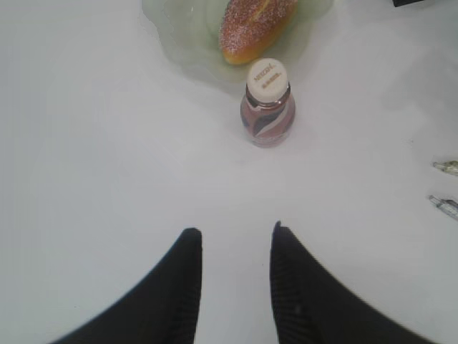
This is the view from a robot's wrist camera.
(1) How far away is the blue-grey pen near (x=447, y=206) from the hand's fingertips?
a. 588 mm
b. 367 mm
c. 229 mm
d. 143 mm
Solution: b. 367 mm
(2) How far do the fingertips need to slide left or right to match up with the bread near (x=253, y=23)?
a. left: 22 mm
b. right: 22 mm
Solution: b. right: 22 mm
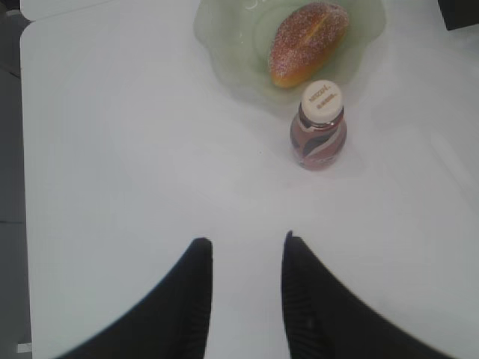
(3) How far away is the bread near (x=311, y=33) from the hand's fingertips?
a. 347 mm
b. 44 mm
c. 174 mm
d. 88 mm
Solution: a. 347 mm
